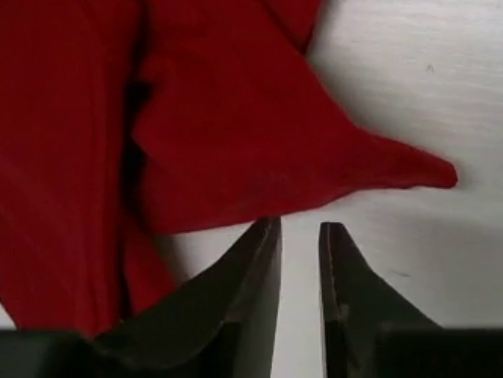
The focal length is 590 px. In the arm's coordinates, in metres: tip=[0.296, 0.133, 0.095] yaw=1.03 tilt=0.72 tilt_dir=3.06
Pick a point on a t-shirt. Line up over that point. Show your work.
T-shirt: at (337, 164)
Where the gripper would land: (363, 185)
Error right in the picture ~ -0.007 m
Error up in the picture ~ 0.008 m
Picture right, in the arm's axes = (cos(yaw), sin(yaw)) = (cos(1.03), sin(1.03)) = (0.515, 0.857)
Picture up, in the arm's axes = (-sin(yaw), cos(yaw)) = (-0.857, 0.515)
Move = error right * picture right + error up * picture up = -0.007 * (0.515, 0.857) + 0.008 * (-0.857, 0.515) = (-0.010, -0.002) m
Goal = tip + move = (0.296, 0.133) + (-0.010, -0.002) = (0.286, 0.131) m
Length of the move = sqrt((-0.010)**2 + (-0.002)**2) = 0.010 m
Already lined up (within 0.02 m)? 0.010 < 0.02, so yes
